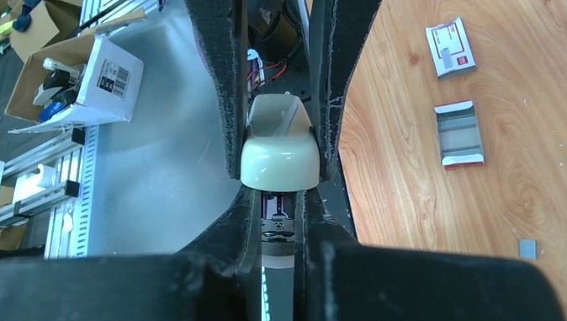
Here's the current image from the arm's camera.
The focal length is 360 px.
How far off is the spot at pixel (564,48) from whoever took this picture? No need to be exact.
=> 14 in
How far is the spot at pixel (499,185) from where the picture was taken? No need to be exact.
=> 14 in
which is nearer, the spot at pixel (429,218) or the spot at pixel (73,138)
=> the spot at pixel (429,218)
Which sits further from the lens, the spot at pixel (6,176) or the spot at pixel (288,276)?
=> the spot at pixel (6,176)
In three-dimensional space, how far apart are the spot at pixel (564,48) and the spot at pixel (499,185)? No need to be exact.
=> 6 in
